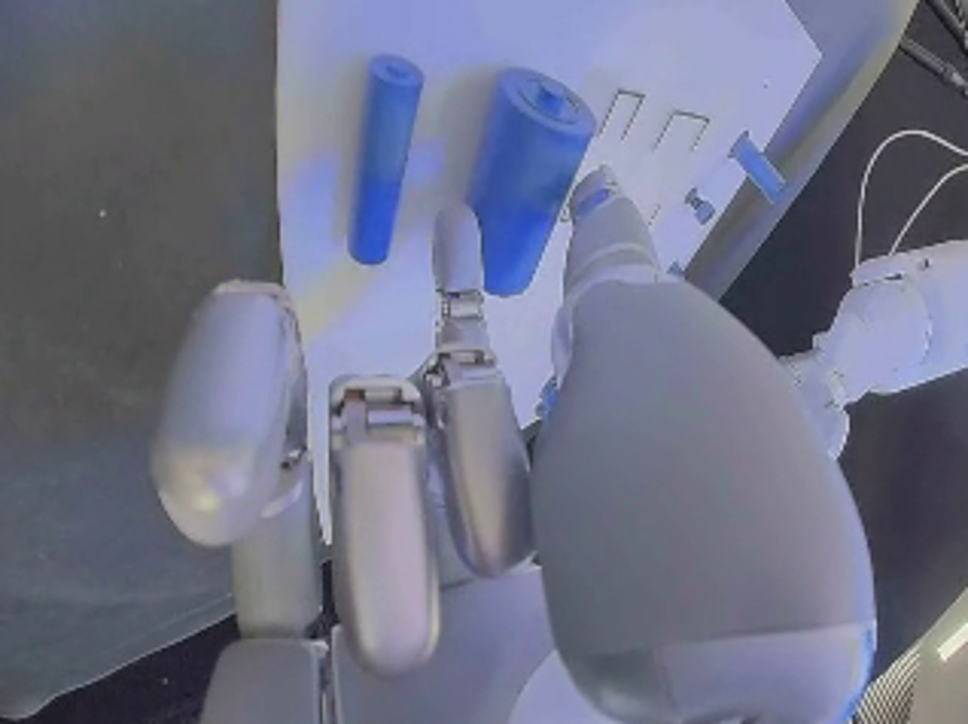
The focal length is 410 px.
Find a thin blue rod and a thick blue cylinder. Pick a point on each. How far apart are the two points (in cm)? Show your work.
Thin blue rod: pixel (385, 156), depth ≈ 9.7 cm
Thick blue cylinder: pixel (531, 177), depth ≈ 11.8 cm
Gap in the image plane ≈ 3.7 cm
Depth gap = 11.8 − 9.7 = 2.1 cm
Straight-line distance = √(gap in the image plane² + depth gap²) = √(3.7² + 2.1²) = 4.3 cm
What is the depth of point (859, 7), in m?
0.272
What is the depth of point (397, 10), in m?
0.086
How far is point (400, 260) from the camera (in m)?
0.148
